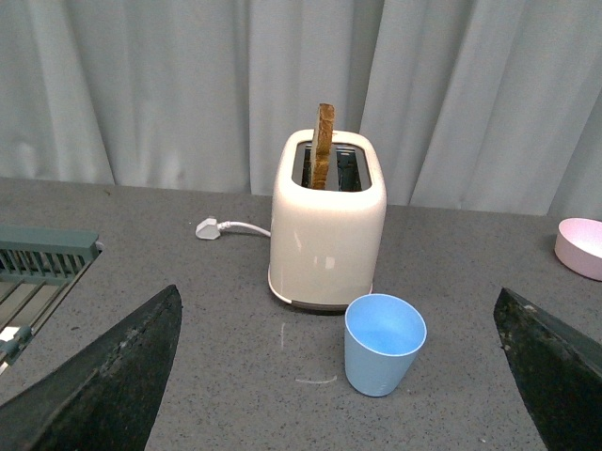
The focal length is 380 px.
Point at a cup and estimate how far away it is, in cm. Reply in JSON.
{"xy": [386, 329], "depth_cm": 40.9}
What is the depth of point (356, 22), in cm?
56.9
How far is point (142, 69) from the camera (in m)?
0.627
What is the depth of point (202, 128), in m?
0.670
